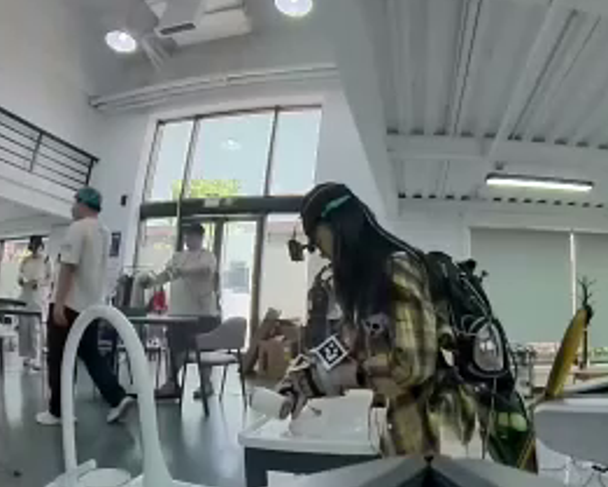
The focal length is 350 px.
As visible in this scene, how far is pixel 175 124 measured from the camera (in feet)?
21.215

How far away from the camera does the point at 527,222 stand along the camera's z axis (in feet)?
13.305

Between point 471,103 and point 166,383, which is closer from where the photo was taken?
point 471,103

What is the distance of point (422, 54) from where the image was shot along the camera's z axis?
220.3cm

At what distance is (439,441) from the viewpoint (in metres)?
0.781

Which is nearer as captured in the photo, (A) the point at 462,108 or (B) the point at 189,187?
(A) the point at 462,108

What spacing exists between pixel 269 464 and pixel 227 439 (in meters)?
1.519

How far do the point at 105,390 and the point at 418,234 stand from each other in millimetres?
3834

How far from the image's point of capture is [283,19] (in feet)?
16.696

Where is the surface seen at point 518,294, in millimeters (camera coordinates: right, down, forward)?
(2741, 636, 3943)

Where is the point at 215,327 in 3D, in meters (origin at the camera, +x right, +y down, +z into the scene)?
(-0.786, 0.709, 3.121)

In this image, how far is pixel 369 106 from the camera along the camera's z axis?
264.2 centimetres

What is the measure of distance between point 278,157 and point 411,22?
4108 mm

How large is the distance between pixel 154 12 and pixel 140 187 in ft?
8.913

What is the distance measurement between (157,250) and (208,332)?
3.525 metres

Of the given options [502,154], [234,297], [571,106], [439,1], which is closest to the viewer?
[439,1]

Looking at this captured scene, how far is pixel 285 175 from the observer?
583.2 cm

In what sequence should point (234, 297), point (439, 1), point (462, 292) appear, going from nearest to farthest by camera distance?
point (462, 292) → point (439, 1) → point (234, 297)

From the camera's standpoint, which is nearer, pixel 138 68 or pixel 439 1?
pixel 439 1

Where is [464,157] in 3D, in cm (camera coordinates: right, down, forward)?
(150.9, -88.4, 316.0)

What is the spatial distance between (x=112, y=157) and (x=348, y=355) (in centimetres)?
663.5

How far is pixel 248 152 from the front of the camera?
19.890 feet

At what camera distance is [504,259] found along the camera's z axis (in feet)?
13.389
